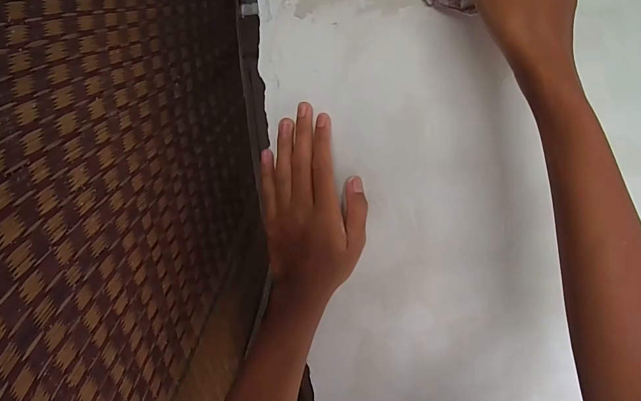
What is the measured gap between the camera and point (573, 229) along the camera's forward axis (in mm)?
210

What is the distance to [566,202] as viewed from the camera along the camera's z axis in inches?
8.46

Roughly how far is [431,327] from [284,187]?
221mm

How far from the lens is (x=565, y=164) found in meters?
0.21

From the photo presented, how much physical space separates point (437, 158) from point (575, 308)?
0.18 m

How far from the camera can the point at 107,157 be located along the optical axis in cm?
26.1

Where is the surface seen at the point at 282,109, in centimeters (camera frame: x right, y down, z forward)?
(-3.5, -8.2, 35.9)

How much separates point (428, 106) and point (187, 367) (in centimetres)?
32.8

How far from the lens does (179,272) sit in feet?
1.20

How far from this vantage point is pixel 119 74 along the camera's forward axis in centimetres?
27.5

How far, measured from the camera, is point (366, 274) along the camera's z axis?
0.41 meters

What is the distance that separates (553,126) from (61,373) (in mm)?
324

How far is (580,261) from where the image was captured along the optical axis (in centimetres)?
20.5

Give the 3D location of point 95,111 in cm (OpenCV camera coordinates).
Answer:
(-15.7, -6.8, 24.6)

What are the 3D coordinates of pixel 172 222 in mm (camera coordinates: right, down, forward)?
(-139, 16, 361)

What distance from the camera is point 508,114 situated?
0.33 m
